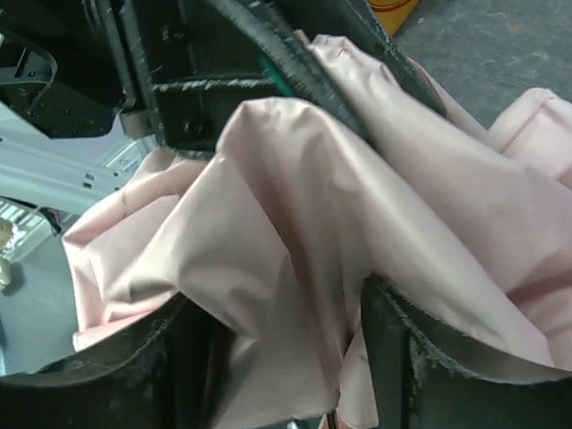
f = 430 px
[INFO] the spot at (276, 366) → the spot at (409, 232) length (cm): 6.0
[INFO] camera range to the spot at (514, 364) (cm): 7.1
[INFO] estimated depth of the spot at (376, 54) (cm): 12.4
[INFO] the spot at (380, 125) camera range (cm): 10.8
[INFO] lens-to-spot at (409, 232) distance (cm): 10.0
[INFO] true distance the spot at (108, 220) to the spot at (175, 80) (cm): 5.5
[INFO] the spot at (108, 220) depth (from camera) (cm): 15.3
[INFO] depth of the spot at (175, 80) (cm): 14.7
